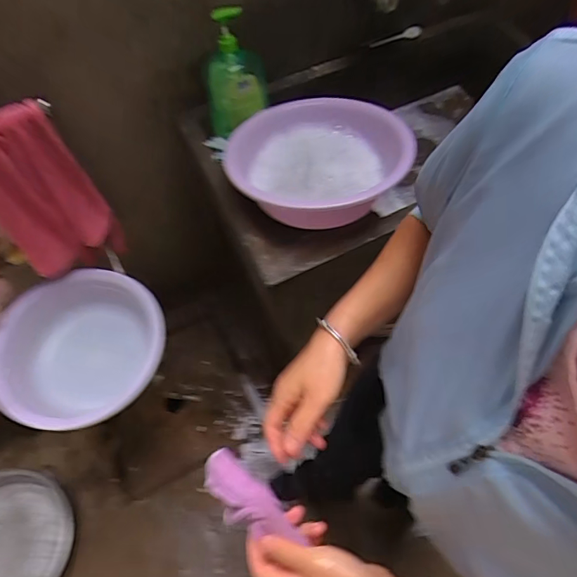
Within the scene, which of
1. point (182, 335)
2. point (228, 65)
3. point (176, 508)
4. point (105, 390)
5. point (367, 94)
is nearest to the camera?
point (228, 65)

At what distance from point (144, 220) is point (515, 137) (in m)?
1.11

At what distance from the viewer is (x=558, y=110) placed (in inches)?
9.22

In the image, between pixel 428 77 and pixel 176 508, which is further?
pixel 176 508

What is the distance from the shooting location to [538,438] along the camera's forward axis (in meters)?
0.26

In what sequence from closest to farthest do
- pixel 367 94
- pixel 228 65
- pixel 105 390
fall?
pixel 228 65
pixel 105 390
pixel 367 94

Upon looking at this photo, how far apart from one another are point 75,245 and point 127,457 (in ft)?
2.67

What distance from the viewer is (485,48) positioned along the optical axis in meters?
1.19

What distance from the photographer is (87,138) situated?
1.02 meters

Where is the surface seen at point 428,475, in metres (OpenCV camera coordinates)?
(0.114, 0.153, 0.356)

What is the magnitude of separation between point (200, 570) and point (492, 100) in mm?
1430

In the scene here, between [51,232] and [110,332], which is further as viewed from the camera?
[110,332]

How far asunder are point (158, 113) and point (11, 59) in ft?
0.93

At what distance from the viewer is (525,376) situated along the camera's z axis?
258 mm

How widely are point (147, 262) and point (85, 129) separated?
461mm

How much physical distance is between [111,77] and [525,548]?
98.6cm

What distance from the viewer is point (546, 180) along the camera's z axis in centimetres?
24.1

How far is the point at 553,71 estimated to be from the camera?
0.24 metres

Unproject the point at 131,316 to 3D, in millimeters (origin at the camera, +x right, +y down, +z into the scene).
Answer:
(-375, 66, 1040)

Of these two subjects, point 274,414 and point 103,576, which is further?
point 103,576

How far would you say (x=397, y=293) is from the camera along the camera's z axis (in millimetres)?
462

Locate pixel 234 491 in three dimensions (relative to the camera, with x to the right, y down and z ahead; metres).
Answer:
(-0.059, 0.224, 0.479)

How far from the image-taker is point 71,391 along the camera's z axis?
970mm
